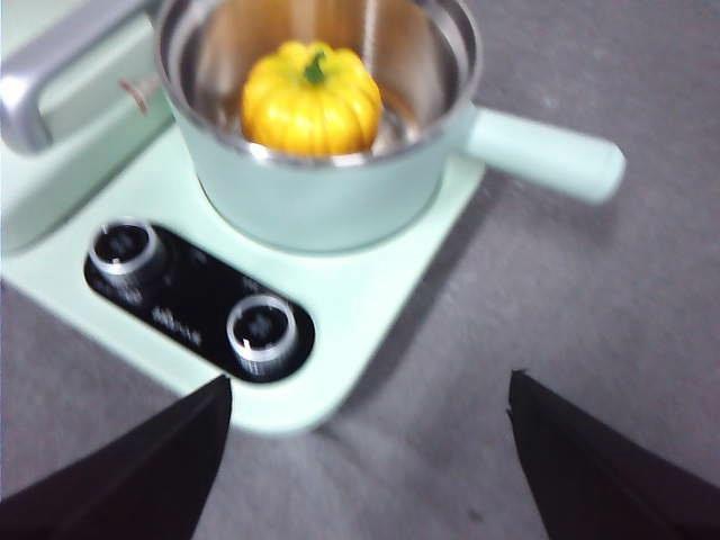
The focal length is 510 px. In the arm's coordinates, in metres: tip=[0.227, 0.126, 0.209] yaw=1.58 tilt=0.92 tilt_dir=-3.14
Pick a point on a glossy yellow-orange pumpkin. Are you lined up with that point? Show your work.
Glossy yellow-orange pumpkin: at (312, 100)
Going straight down, the gripper lands at: (361, 499)
Offset right in the image: about -0.031 m
Offset up in the image: about 0.182 m
Image right, in the arm's axes = (cos(yaw), sin(yaw)) = (cos(1.58), sin(1.58)) = (-0.009, 1.000)
Image up, in the arm's axes = (-sin(yaw), cos(yaw)) = (-1.000, -0.009)
Move = offset right * image right + offset up * image up = -0.031 * (-0.009, 1.000) + 0.182 * (-1.000, -0.009) = (-0.182, -0.033) m
Target = tip + move = (0.227, 0.126) + (-0.182, -0.033) = (0.045, 0.093) m
Distance to move = sqrt((-0.182)^2 + (-0.033)^2) = 0.185 m
Lined up (within 0.02 m)? 0.185 >= 0.02, so no
